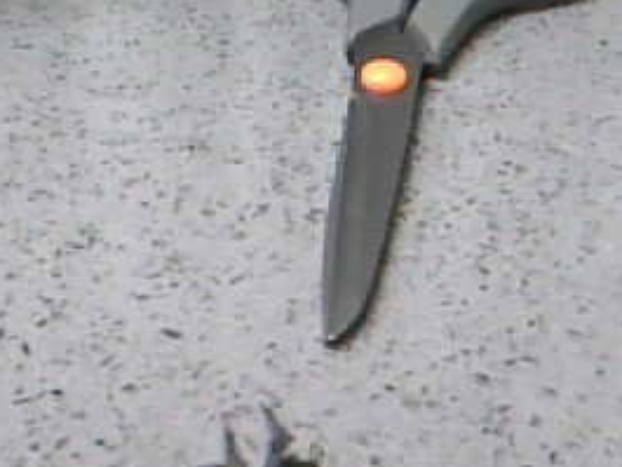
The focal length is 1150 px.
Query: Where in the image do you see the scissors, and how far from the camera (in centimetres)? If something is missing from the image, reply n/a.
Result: (393, 48), 27.1 cm
